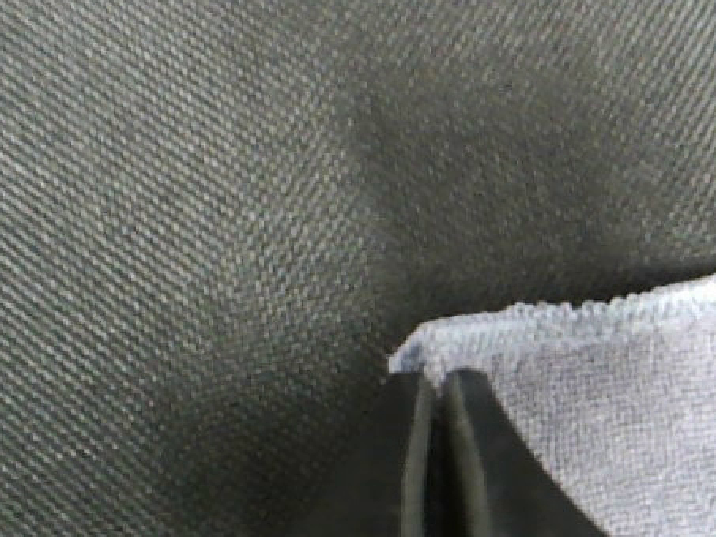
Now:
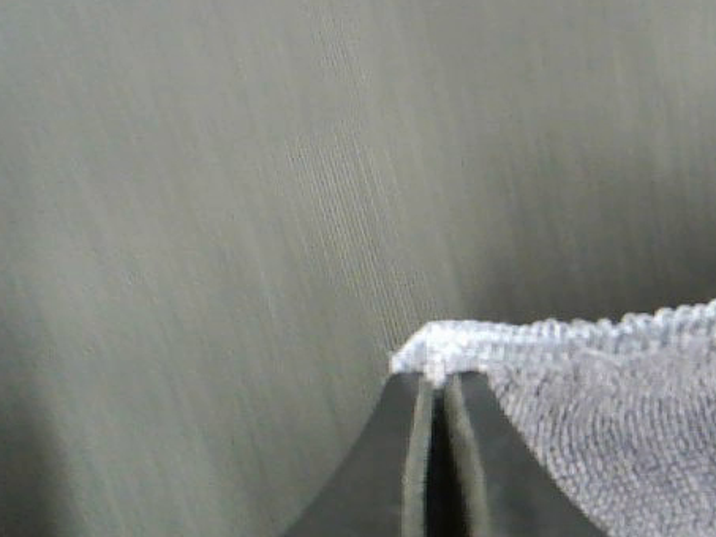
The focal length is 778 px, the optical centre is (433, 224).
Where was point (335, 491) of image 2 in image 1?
on the gripper
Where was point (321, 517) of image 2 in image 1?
on the gripper
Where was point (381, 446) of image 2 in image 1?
on the gripper
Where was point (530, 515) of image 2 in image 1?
on the gripper
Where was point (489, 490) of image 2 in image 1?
on the gripper
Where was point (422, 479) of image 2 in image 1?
on the gripper
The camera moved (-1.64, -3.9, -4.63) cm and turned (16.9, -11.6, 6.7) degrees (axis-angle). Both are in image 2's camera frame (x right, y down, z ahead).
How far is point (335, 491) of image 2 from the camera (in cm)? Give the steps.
Same point in image 1: it moves with the camera, so can't triangulate
Estimated depth ≈ 8.3 cm
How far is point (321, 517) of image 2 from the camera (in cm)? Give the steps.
Same point in image 1: it moves with the camera, so can't triangulate
Estimated depth ≈ 7.8 cm
